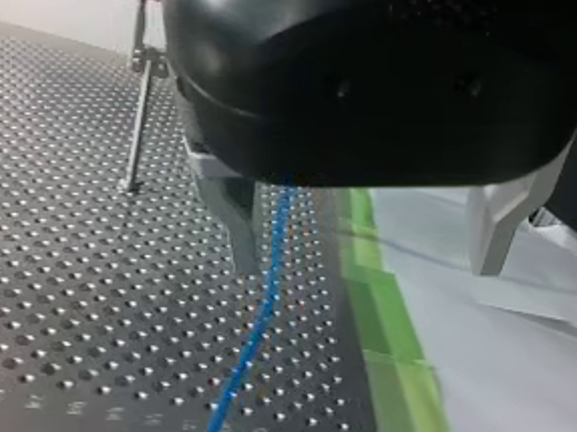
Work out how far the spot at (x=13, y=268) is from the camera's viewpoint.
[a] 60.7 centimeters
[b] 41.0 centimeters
b

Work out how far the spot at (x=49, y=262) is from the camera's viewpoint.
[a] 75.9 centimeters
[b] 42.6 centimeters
b

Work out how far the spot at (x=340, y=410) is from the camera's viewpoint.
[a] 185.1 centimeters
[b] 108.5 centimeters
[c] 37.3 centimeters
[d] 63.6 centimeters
c

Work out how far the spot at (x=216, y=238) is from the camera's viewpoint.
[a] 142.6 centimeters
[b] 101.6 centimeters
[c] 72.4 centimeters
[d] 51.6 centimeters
d

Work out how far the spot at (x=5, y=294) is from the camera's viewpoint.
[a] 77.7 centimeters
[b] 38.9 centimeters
b

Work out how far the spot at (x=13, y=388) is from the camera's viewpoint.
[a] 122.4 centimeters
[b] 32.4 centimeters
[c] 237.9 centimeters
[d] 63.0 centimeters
b

